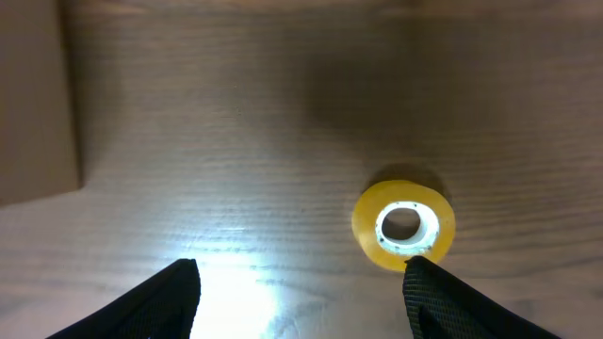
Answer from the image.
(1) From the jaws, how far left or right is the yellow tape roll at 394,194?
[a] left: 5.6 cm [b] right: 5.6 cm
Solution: [b] right: 5.6 cm
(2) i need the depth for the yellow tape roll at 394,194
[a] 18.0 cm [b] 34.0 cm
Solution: [a] 18.0 cm
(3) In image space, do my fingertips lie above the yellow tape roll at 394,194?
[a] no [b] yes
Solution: [a] no
